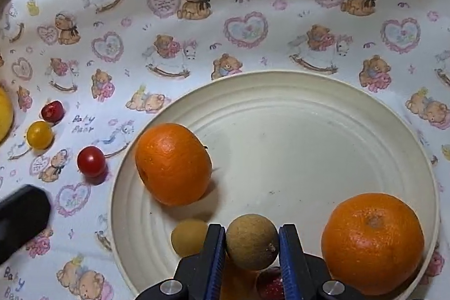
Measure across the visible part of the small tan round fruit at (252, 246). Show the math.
Actual size ≈ 2.4 cm
Endpoints: (252, 214), (252, 270)
Size in the image = 270 − 214 = 56 px
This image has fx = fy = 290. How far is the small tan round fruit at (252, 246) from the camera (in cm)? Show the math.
Distance from the camera = focal length × actual size / size in the image = 290 × 2.4 / 56 = 12.4 cm
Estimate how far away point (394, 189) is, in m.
0.16
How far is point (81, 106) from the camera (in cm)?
26.4
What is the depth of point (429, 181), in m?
0.14
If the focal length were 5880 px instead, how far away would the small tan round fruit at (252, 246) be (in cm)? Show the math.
Distance from the camera = focal length × actual size / size in the image = 5880 × 2.4 / 56 = 252.0 cm
